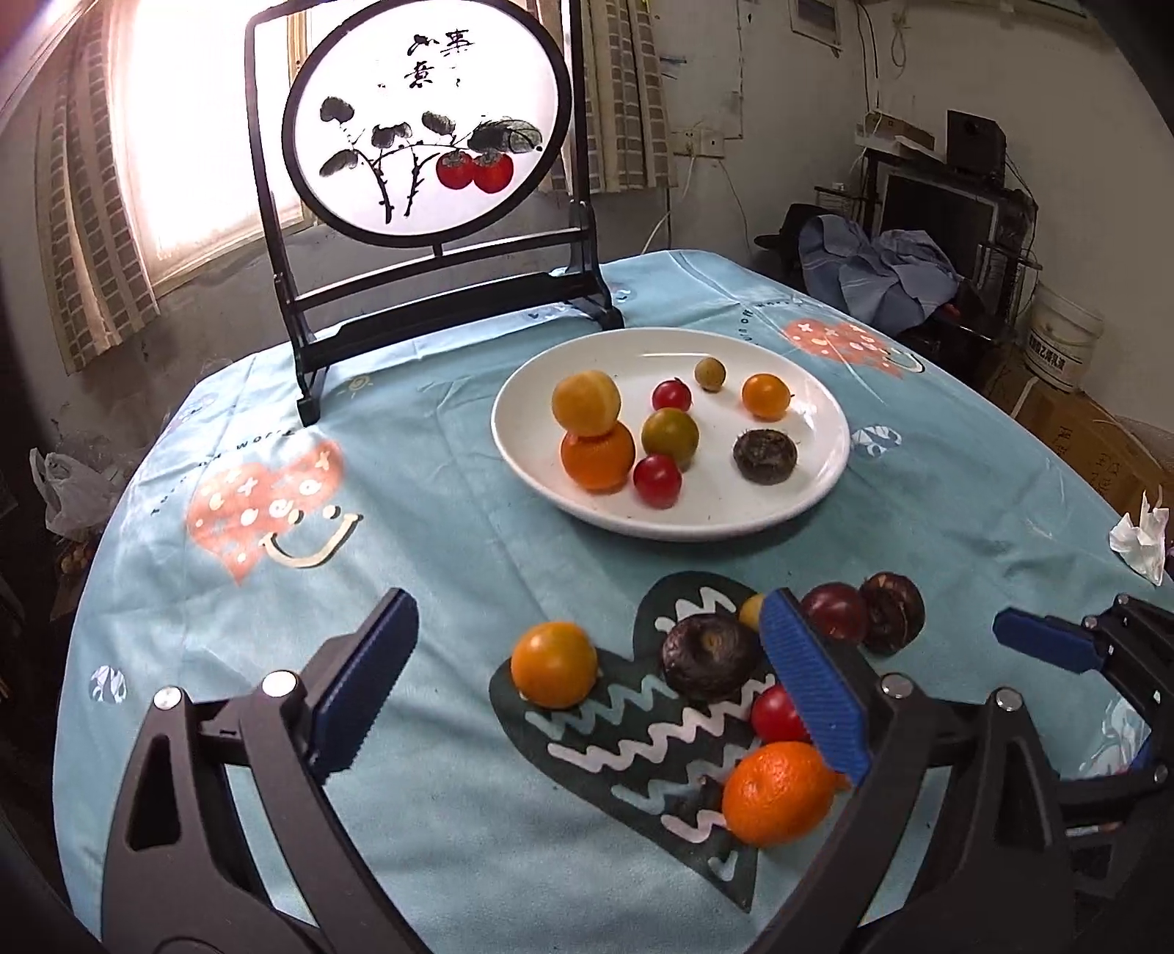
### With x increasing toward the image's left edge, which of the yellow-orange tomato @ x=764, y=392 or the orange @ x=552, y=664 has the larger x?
The orange.

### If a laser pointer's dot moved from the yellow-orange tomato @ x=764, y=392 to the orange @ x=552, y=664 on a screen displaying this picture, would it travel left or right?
Left.

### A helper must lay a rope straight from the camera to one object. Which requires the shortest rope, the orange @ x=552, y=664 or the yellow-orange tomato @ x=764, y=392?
The orange.

